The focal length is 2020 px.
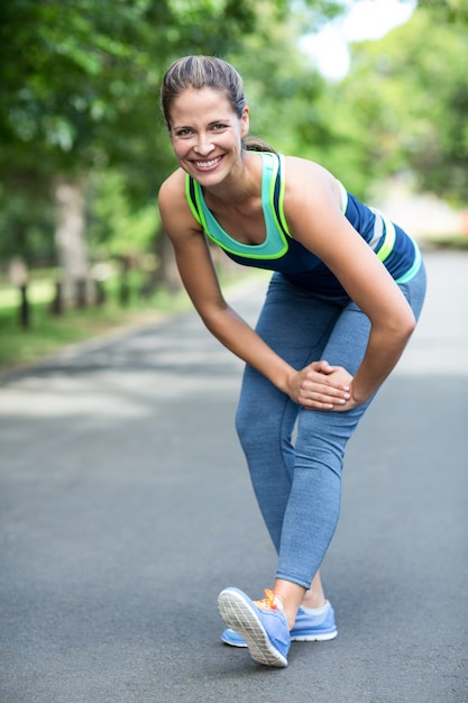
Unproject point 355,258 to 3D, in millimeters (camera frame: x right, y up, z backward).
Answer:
(336, 256, -5582)

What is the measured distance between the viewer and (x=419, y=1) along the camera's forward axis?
22877 mm

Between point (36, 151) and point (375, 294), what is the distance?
100 ft

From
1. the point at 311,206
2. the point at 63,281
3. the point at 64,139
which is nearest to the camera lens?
the point at 311,206

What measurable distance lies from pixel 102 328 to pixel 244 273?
118 ft

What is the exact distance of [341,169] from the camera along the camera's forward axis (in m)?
75.9

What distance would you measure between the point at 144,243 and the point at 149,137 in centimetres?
3047

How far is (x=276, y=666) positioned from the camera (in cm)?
596

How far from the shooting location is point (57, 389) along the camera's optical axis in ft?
63.0

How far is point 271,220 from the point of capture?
5.73 meters

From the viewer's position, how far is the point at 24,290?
30888 mm

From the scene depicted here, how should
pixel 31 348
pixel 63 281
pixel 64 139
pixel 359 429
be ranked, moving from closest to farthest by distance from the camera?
pixel 359 429 < pixel 64 139 < pixel 31 348 < pixel 63 281

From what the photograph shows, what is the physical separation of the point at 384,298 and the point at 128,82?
19.8m

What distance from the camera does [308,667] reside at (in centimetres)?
598

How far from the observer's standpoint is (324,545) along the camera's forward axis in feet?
19.9

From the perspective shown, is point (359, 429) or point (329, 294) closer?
point (329, 294)

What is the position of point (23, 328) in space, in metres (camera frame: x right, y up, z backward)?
(-3.23, 0.35, -30.86)

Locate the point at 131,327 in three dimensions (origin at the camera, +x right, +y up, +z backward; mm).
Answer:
(-1704, 403, -33652)

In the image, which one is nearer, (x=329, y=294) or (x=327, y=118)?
(x=329, y=294)

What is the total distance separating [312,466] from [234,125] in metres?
1.10

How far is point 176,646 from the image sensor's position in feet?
20.9

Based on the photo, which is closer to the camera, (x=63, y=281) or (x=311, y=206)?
(x=311, y=206)

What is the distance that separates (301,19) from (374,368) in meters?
29.0
